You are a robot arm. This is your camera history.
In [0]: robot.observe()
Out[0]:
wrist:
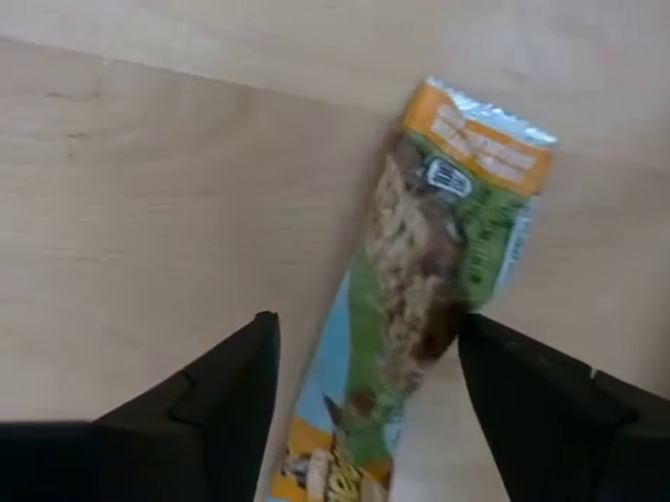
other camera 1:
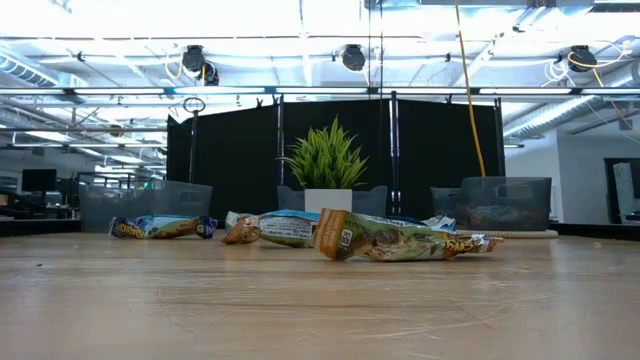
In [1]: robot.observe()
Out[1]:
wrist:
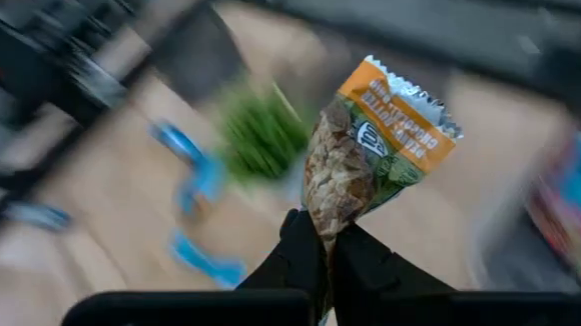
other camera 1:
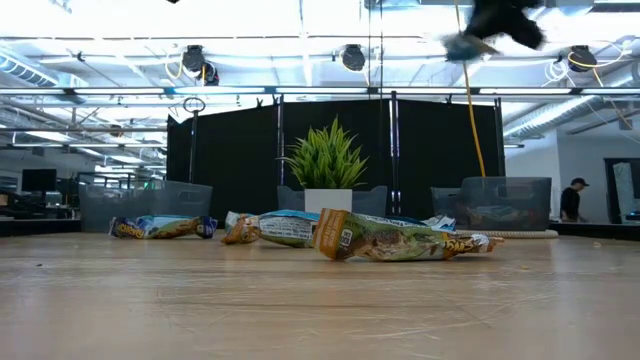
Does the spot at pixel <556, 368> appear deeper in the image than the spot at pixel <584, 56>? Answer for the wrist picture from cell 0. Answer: nope
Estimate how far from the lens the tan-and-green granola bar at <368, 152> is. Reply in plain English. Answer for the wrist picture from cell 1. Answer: It's roughly 9.0 cm from the lens.
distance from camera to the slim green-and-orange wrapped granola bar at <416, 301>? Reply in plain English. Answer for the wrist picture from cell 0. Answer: Close to 11.5 cm.
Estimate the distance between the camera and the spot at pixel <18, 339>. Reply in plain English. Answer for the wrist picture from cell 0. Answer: That's 12.1 cm.
